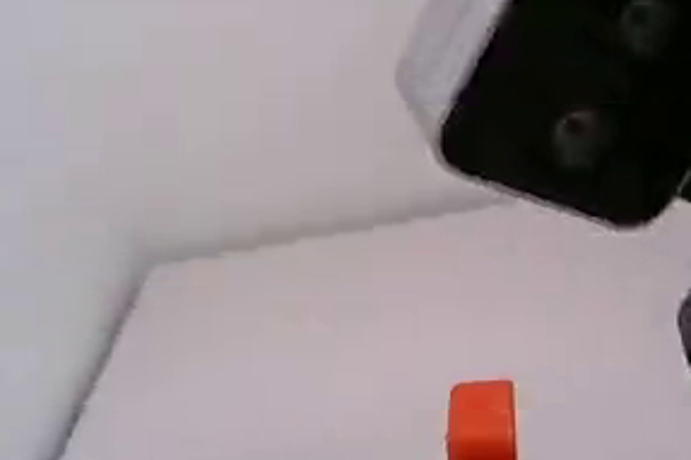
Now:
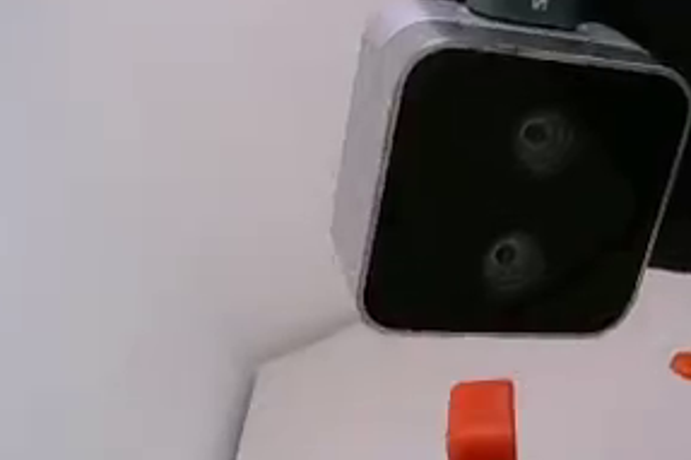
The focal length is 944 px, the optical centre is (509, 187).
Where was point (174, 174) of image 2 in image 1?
[106, 55]
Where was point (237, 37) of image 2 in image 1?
out of view
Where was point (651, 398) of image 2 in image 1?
[538, 373]
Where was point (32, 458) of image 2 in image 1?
out of view
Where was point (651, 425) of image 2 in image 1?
[534, 398]
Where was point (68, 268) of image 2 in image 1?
out of view
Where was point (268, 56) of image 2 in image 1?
out of view
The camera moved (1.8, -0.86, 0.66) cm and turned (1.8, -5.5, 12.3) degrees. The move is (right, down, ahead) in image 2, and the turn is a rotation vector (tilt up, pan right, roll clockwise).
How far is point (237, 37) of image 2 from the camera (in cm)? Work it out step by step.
In image 1: out of view, so can't triangulate
Depth by eye ≈ 89.2 cm
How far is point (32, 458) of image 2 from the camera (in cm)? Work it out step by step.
In image 1: out of view, so can't triangulate
Depth by eye ≈ 62.5 cm
